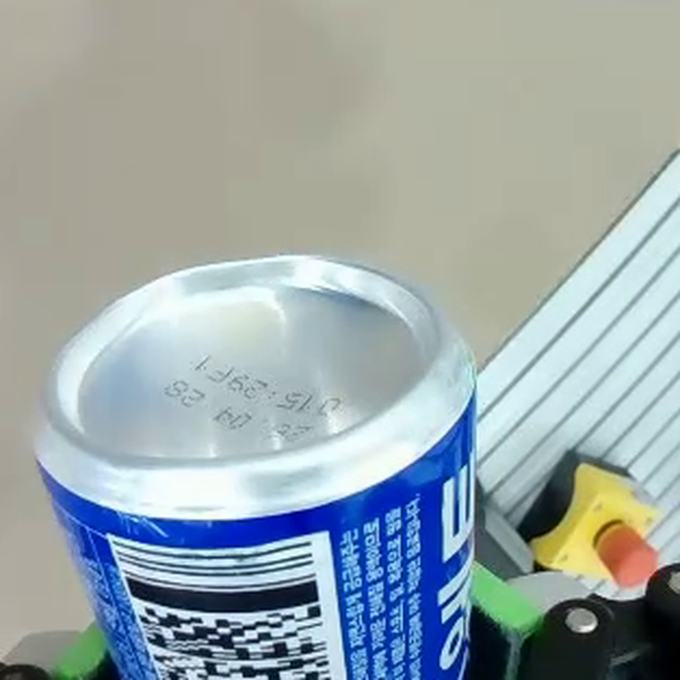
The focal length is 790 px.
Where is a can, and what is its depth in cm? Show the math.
Position in the image: (256, 427)
Opposite edges: (63, 529), (471, 529)
Apparent size = 471 - 63 = 408 px
Physical size ≈ 4.9 cm
Distance from the camera = focal length · physical size / apparent size = 790 · 4.9 / 408 = 9.5 cm
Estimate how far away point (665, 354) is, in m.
0.561
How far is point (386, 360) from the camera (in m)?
0.091
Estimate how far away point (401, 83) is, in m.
0.302
